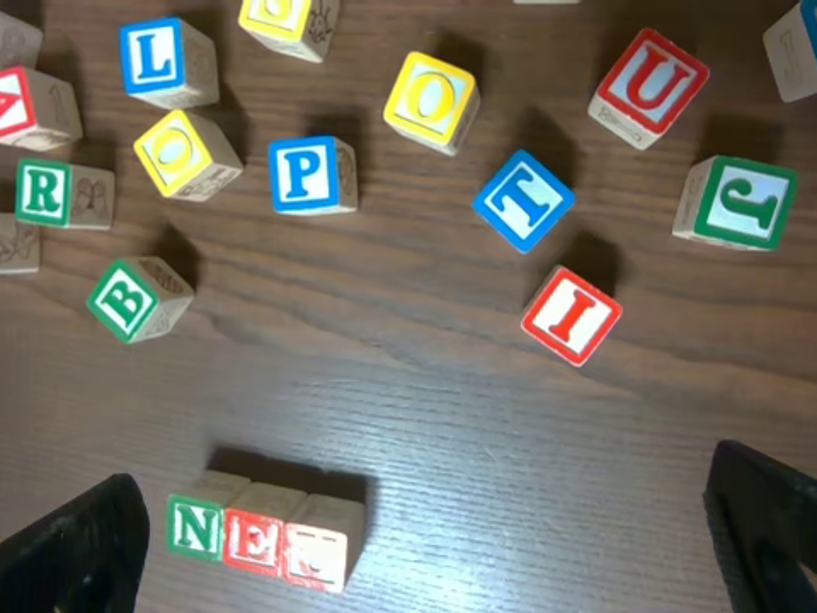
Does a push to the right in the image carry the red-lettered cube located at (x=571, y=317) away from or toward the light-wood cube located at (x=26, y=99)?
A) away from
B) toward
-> A
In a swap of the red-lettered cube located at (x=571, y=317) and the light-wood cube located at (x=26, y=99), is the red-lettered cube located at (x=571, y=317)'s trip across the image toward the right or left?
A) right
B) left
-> B
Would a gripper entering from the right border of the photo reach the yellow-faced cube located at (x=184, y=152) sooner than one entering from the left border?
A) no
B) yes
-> A
